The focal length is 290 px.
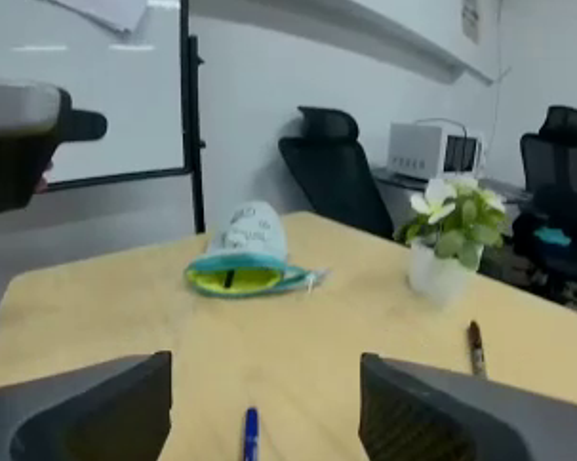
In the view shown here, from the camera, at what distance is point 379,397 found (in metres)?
0.076

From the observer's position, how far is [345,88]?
49.57 inches

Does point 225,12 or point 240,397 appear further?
point 225,12

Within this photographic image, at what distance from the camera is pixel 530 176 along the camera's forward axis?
1.358 metres

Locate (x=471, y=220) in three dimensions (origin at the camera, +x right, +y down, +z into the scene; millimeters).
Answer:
(191, -9, 275)

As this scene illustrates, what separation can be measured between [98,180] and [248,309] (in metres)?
0.456

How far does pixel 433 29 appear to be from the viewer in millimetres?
1340

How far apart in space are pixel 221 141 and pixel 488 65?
7.718 ft

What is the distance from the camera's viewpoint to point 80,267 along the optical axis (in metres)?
0.395

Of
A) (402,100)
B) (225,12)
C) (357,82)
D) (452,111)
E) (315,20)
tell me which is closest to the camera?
(225,12)

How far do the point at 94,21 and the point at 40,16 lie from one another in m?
0.108

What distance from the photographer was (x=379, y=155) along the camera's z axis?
5.074 ft

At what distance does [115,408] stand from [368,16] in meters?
1.516

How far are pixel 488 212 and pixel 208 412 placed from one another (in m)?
0.329

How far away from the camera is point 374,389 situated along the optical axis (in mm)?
80

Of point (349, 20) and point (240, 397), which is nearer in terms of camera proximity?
point (240, 397)

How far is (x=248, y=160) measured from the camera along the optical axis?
1075 mm

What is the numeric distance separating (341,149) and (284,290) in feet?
3.156

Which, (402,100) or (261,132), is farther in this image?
(402,100)

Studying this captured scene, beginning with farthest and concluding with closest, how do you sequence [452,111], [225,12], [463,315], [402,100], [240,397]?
[452,111]
[402,100]
[225,12]
[463,315]
[240,397]

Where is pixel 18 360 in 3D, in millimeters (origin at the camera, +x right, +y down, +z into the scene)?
(-268, 136, 207)

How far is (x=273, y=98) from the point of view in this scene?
105.3 centimetres

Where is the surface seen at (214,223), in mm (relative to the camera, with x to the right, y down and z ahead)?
(-283, -24, 1070)
